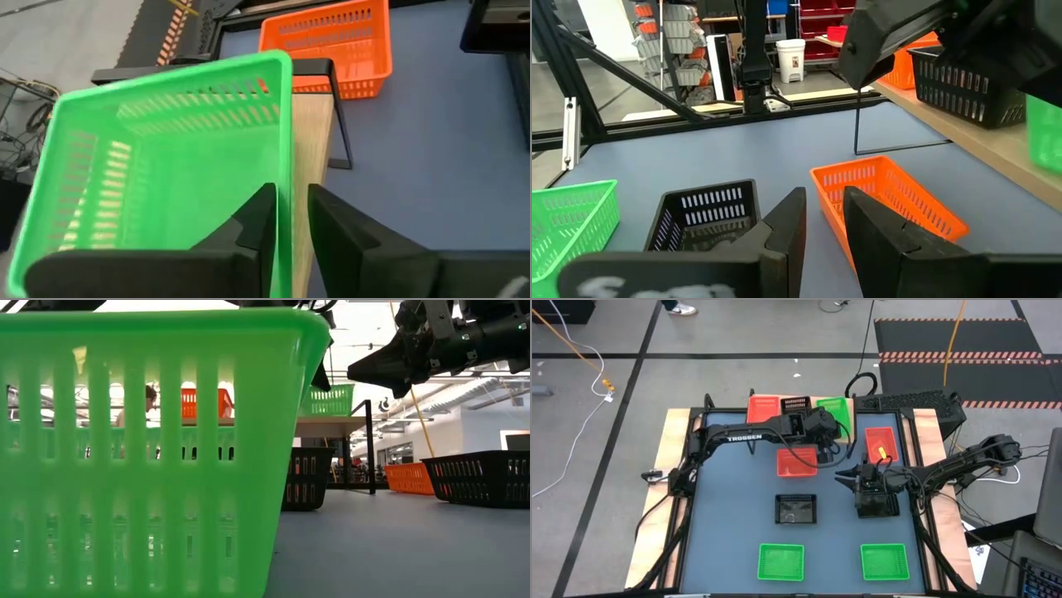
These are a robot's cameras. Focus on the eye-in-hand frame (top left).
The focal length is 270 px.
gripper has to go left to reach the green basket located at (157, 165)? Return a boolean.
True
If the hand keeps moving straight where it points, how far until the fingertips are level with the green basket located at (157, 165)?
9.4 cm forward.
